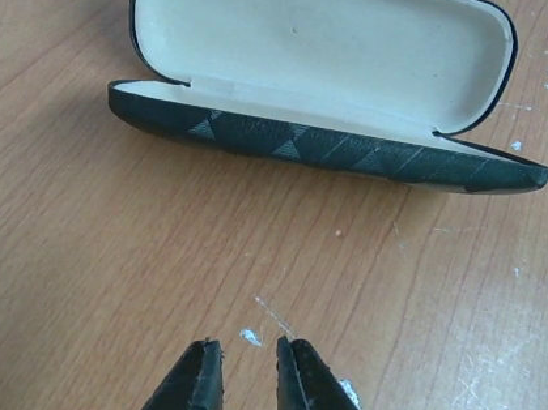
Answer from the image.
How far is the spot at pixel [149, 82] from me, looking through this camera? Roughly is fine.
187 mm
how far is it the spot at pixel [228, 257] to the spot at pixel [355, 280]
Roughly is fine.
50 mm
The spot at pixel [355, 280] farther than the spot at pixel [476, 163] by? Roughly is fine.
29 mm
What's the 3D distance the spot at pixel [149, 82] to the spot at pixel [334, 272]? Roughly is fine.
99 mm
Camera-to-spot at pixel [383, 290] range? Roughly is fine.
200 mm
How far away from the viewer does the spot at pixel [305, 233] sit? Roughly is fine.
200 mm
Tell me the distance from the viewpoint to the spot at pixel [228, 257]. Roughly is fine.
187 mm
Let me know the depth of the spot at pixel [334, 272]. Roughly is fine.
197 mm
